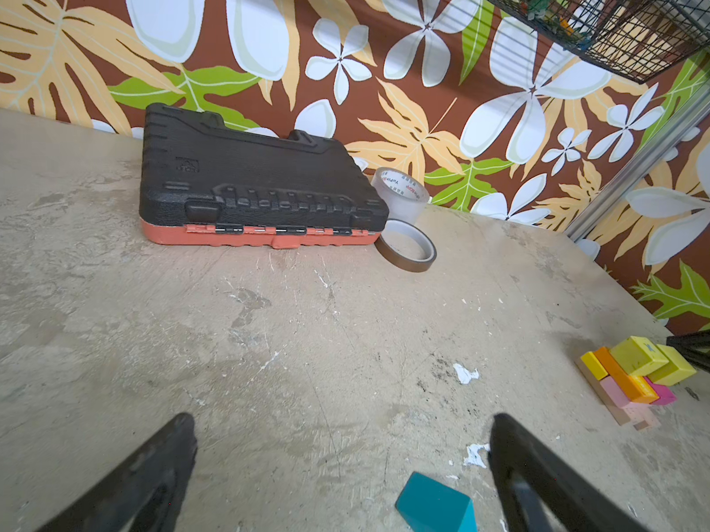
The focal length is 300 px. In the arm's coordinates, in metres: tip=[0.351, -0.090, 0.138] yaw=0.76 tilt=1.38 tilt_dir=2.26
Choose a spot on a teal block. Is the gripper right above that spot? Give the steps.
Teal block: pixel (434, 506)
Going straight down, the gripper lands: below the image
Error right in the image ≈ 0.104 m
Error up in the image ≈ 0.017 m
Image right, in the arm's axes = (cos(yaw), sin(yaw)) = (cos(0.76), sin(0.76)) = (0.725, 0.689)
Image up, in the arm's axes = (-sin(yaw), cos(yaw)) = (-0.689, 0.725)
Move = error right × image right + error up × image up = 0.104 × (0.725, 0.689) + 0.017 × (-0.689, 0.725) = (0.064, 0.084) m
Target = tip + move = (0.351, -0.090) + (0.064, 0.084) = (0.415, -0.006) m
Length of the move = √(0.064² + 0.084²) = 0.106 m
Lined up (within 0.02 m)? 0.106 ≥ 0.02, so no
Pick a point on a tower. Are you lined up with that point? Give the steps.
Tower: pixel (630, 373)
Going straight down, the gripper lands: below the image
Error right in the image ≈ 0.361 m
Error up in the image ≈ 0.139 m
Image right, in the arm's axes = (cos(yaw), sin(yaw)) = (cos(0.76), sin(0.76)) = (0.725, 0.689)
Image up, in the arm's axes = (-sin(yaw), cos(yaw)) = (-0.689, 0.725)
Move = error right × image right + error up × image up = 0.361 × (0.725, 0.689) + 0.139 × (-0.689, 0.725) = (0.166, 0.350) m
Target = tip + move = (0.351, -0.090) + (0.166, 0.350) = (0.517, 0.260) m
Length of the move = √(0.166² + 0.350²) = 0.387 m
Lined up (within 0.02 m)? 0.387 ≥ 0.02, so no
